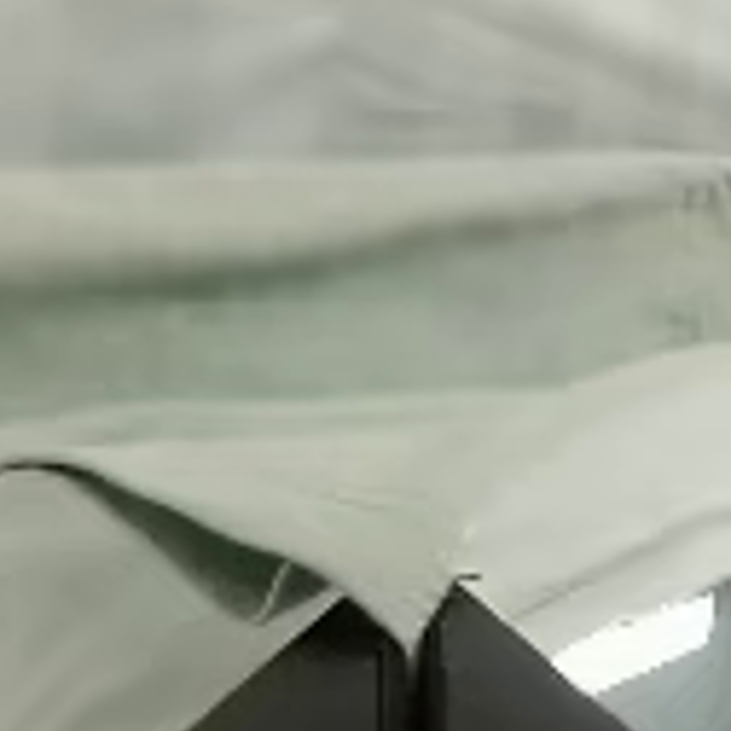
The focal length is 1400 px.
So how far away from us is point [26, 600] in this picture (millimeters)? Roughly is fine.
~282 mm
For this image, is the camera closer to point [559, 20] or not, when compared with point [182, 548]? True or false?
false
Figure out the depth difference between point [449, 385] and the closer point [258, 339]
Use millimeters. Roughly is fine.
~66 mm
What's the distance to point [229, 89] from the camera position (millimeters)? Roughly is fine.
~308 mm
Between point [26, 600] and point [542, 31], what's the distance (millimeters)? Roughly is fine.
~222 mm
